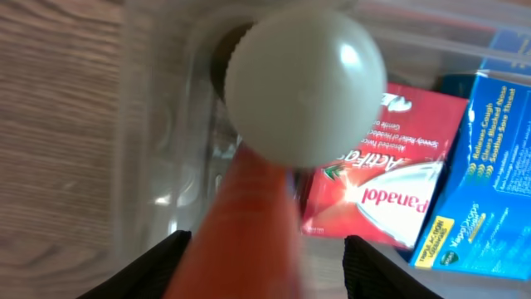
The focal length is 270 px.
wrist camera: gripper needs up or down to point at the container at (158,124)?
Up.
Robot, is the Panadol box at (373,191) under 17 centimeters from your finger tips? Return a boolean.
True
right shift needed to reach the blue box at (481,183)? Return a boolean.
True
The blue box at (481,183): still ahead of the fingertips after they advance 3.2 centimeters in the direction they face? Return a boolean.
True
